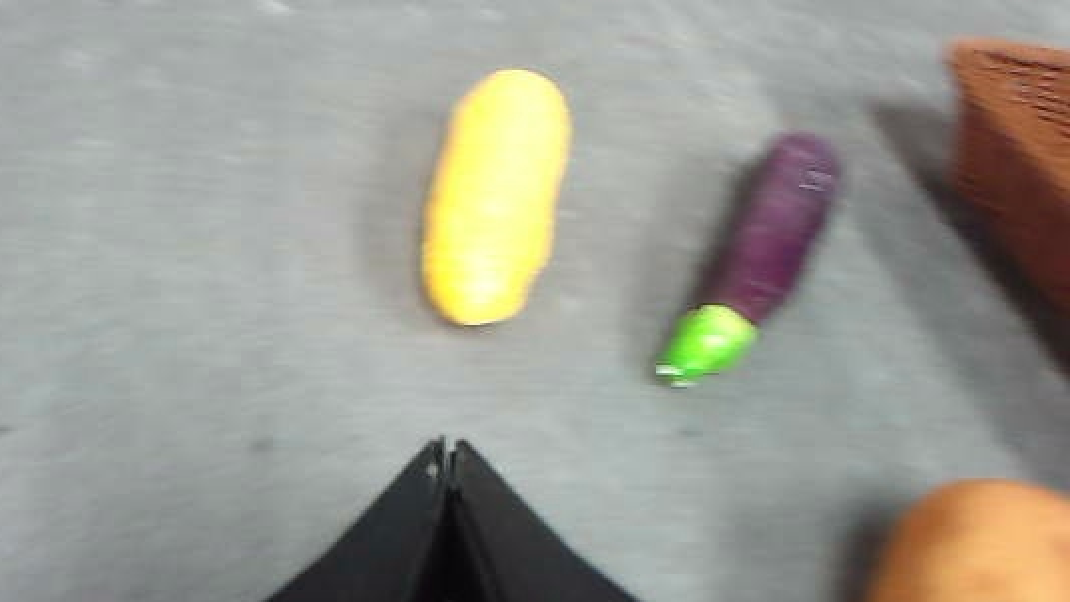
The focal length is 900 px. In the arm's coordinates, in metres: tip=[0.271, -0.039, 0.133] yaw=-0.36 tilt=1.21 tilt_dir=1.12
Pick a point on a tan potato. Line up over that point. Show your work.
Tan potato: pixel (973, 593)
Going straight down, the gripper lands: below the image
Offset right in the image ≈ 0.155 m
Offset up in the image ≈ 0.041 m
Image right, in the arm's axes = (cos(yaw), sin(yaw)) = (cos(-0.36), sin(-0.36)) = (0.936, -0.352)
Image up, in the arm's axes = (-sin(yaw), cos(yaw)) = (0.352, 0.936)
Move = offset right × image right + offset up × image up = 0.155 × (0.936, -0.352) + 0.041 × (0.352, 0.936) = (0.160, -0.016) m
Goal = tip + move = (0.271, -0.039) + (0.160, -0.016) = (0.431, -0.055) m
Length of the move = √(0.160² + (-0.016)²) = 0.161 m
Lined up to begin with (within 0.02 m)? 0.161 ≥ 0.02, so no
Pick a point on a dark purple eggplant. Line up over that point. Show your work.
Dark purple eggplant: pixel (762, 244)
Going straight down, the gripper lands: below the image
Offset right in the image ≈ 0.142 m
Offset up in the image ≈ 0.189 m
Image right, in the arm's axes = (cos(yaw), sin(yaw)) = (cos(-0.36), sin(-0.36)) = (0.936, -0.352)
Image up, in the arm's axes = (-sin(yaw), cos(yaw)) = (0.352, 0.936)
Move = offset right × image right + offset up × image up = 0.142 × (0.936, -0.352) + 0.189 × (0.352, 0.936) = (0.199, 0.127) m
Goal = tip + move = (0.271, -0.039) + (0.199, 0.127) = (0.470, 0.088) m
Length of the move = √(0.199² + 0.127²) = 0.236 m
Lined up to begin with (within 0.02 m)? 0.236 ≥ 0.02, so no
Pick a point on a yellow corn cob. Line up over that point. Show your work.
Yellow corn cob: pixel (497, 194)
Going straight down, the gripper lands: below the image
Offset right in the image ≈ 0.036 m
Offset up in the image ≈ 0.183 m
Image right, in the arm's axes = (cos(yaw), sin(yaw)) = (cos(-0.36), sin(-0.36)) = (0.936, -0.352)
Image up, in the arm's axes = (-sin(yaw), cos(yaw)) = (0.352, 0.936)
Move = offset right × image right + offset up × image up = 0.036 × (0.936, -0.352) + 0.183 × (0.352, 0.936) = (0.098, 0.159) m
Goal = tip + move = (0.271, -0.039) + (0.098, 0.159) = (0.369, 0.120) m
Length of the move = √(0.098² + 0.159²) = 0.187 m
Lined up to begin with (within 0.02 m)? 0.187 ≥ 0.02, so no
